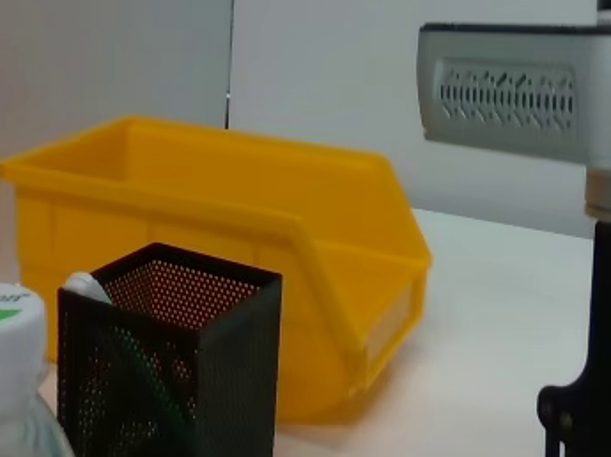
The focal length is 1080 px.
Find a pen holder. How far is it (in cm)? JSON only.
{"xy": [167, 369], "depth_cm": 43.4}
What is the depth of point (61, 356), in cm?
45.8
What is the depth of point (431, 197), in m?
0.978
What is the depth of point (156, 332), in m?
0.432
